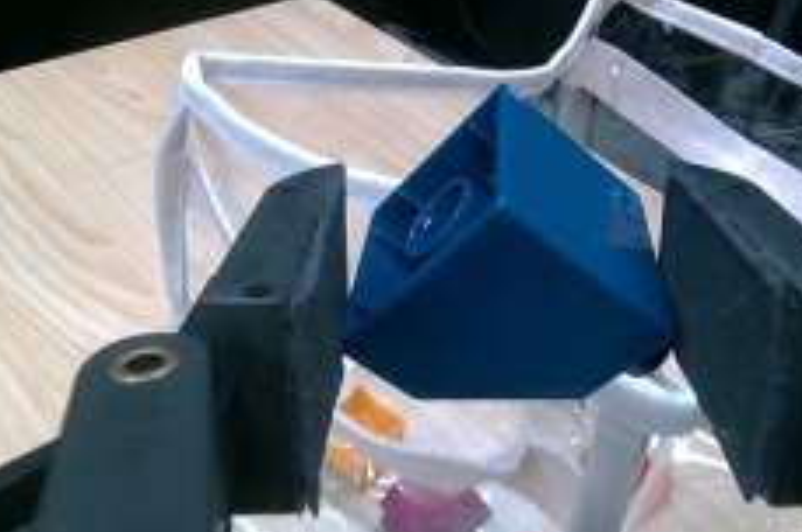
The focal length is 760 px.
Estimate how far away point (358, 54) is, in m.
0.689
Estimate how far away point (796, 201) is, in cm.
33.9
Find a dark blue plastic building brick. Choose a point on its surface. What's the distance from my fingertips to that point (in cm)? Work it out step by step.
Where the fingertips would meet: pixel (503, 212), depth ~ 11.2 cm
Dark blue plastic building brick: pixel (509, 306), depth ~ 9.2 cm
Forward = object depth - fingertip depth = 9.2 - 11.2 = -2.0 cm
Right of the fingertips ~ -0.1 cm
Down from the fingertips ~ 1.0 cm
Straight-line distance = sqrt(forward**2 + right**2 + down**2) = sqrt((-2.0)**2 + (-0.1)**2 + 1.0**2) = 2.2 cm
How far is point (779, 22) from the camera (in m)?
2.039
